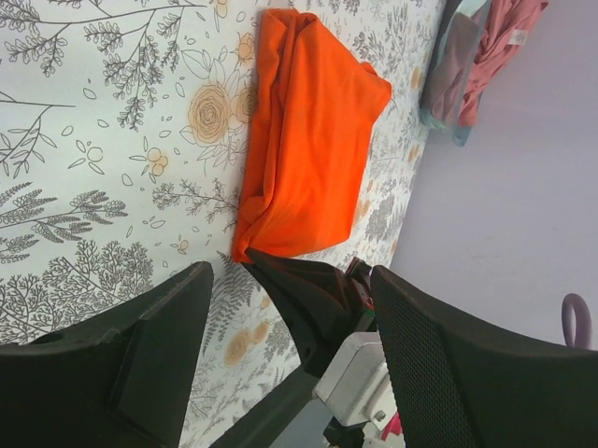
**The spot at (418, 263) vs the spot at (267, 73): is the first one farther from the camera? Reply YES or NO.**
YES.

**Using depth, how far is the spot at (73, 21) from the spot at (289, 95)?**
approx 148 millimetres

**how far the spot at (559, 228) from the spot at (418, 263)**
Somewhere around 312 millimetres.

**Determine whether the spot at (305, 56) is positioned at a distance of less than 100 millimetres from the camera. Reply YES or NO.**
NO.

**What's the depth to the spot at (289, 95)?**
Maybe 273 millimetres.

**Range to the spot at (73, 21)?**
Close to 159 millimetres.

**What depth does the camera see the spot at (559, 228) at?**
Estimated at 781 millimetres.

